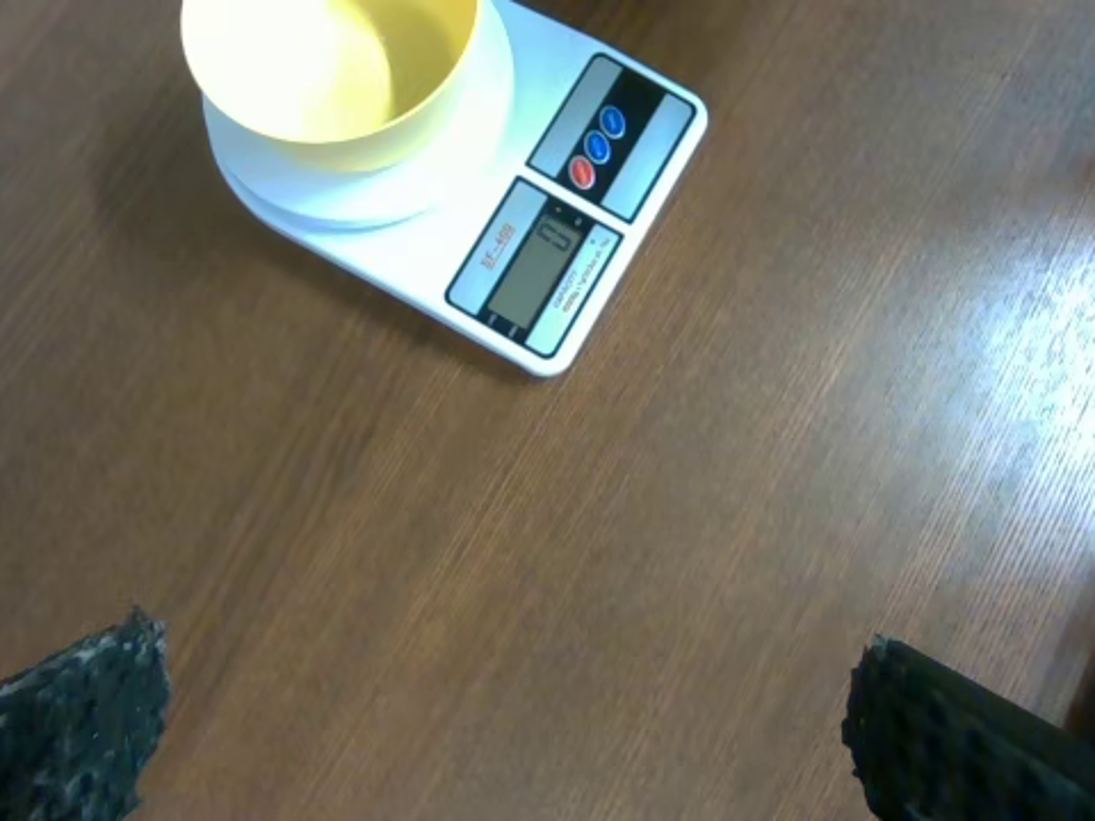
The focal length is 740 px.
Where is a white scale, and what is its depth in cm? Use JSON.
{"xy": [496, 229], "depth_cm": 33.1}
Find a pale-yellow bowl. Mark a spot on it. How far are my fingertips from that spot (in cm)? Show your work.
Where the fingertips would meet: at (511, 674), depth ~ 9.5 cm
Pale-yellow bowl: at (327, 71), depth ~ 33.0 cm
Ahead = object depth - fingertip depth = 33.0 - 9.5 = 23.5 cm
Right of the fingertips ~ -8.5 cm
Down from the fingertips ~ -18.6 cm
Total distance = sqrt(ahead**2 + right**2 + down**2) = sqrt(23.5**2 + (-8.5)**2 + (-18.6)**2) = 31.2 cm
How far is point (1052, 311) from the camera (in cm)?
33.2
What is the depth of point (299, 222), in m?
0.333
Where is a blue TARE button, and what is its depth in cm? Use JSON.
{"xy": [612, 117], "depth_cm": 34.1}
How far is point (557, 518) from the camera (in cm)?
32.5
